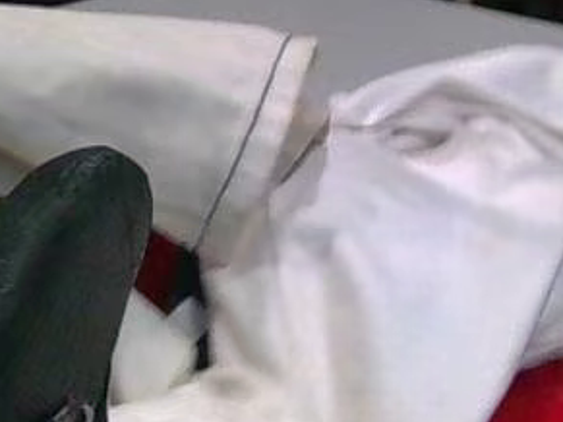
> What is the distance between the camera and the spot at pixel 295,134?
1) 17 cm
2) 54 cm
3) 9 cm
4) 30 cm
4
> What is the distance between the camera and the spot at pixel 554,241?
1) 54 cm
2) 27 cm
2
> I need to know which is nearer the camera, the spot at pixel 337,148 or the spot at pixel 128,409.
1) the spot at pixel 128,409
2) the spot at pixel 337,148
1
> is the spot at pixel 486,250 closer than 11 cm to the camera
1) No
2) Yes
1
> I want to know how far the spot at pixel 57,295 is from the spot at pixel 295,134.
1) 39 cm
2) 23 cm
2
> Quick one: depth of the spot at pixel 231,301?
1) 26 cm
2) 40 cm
1
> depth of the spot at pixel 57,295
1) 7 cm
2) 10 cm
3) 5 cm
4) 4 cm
1
